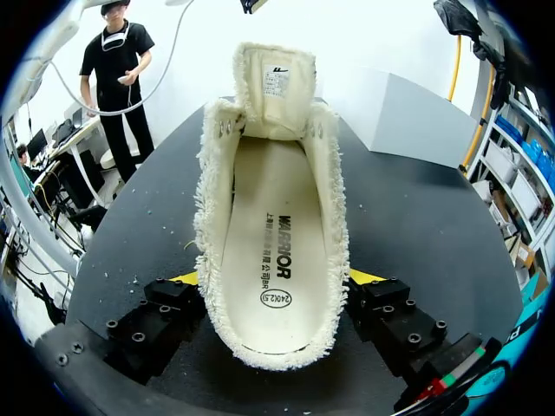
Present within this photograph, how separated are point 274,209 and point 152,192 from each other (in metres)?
0.165

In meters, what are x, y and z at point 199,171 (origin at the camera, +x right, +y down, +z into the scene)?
(-0.101, -0.044, 0.215)

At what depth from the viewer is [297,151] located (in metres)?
0.149

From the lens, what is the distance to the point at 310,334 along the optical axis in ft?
0.231

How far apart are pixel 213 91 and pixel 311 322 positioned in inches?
57.12

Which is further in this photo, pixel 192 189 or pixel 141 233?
pixel 192 189

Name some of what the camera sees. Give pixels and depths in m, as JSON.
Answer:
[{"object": "printed cream insole", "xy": [273, 251], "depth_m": 0.106}]

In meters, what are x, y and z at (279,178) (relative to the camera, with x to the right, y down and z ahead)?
(0.001, -0.021, 0.137)

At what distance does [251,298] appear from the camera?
85 millimetres

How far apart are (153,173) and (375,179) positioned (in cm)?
30.4

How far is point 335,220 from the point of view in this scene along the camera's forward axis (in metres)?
0.086

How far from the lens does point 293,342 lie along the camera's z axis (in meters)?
0.067

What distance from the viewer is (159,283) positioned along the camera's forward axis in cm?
6.9

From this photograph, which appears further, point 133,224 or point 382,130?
point 382,130

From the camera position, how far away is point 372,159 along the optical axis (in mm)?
251

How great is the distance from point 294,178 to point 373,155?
194mm

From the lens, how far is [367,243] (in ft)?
0.482

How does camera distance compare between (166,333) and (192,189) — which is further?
(192,189)
